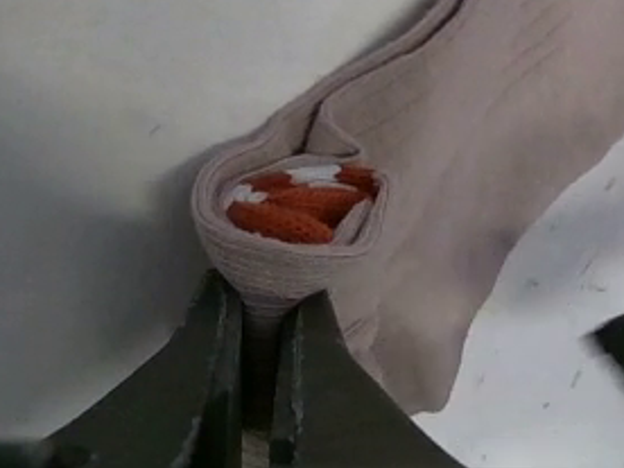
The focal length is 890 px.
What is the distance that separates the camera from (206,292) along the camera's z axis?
0.131 metres

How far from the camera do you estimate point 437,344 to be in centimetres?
21.0

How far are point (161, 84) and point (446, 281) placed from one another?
0.093m

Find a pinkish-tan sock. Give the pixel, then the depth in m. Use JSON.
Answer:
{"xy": [541, 91], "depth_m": 0.207}

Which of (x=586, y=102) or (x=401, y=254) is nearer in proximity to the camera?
(x=401, y=254)

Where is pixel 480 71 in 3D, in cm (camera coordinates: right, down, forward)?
(3.6, -3.5, 18.7)

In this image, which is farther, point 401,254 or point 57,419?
point 401,254

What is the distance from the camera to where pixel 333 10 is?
0.521ft

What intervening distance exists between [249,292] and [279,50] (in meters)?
0.046

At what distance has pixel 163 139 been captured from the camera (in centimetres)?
14.7

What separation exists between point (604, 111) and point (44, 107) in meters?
0.154

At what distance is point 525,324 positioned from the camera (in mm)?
264

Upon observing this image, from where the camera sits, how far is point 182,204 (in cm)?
15.6

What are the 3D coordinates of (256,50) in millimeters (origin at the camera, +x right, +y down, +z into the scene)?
(-10, -32, 152)

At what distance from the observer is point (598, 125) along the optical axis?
230 millimetres

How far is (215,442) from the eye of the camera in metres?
0.084

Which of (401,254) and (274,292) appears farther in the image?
(401,254)

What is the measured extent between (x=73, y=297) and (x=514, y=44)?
0.108 m
